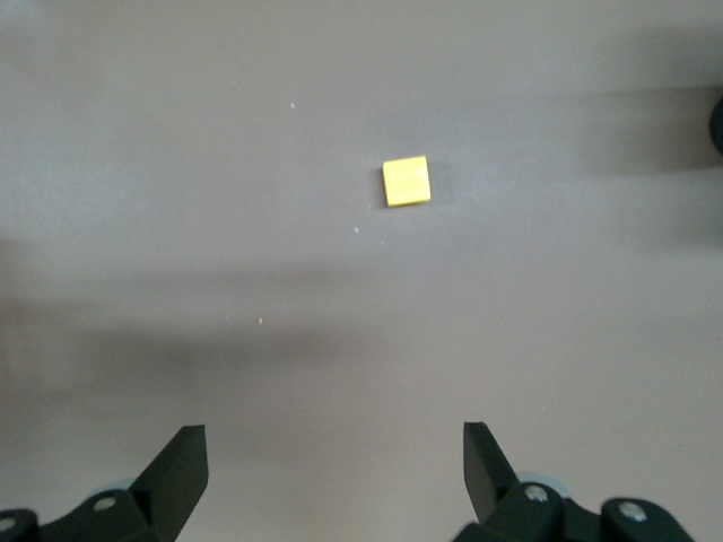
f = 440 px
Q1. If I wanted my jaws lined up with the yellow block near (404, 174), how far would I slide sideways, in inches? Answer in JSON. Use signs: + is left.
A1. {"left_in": -2.4}

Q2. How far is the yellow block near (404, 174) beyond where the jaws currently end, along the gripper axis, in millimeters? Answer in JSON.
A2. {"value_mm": 357}

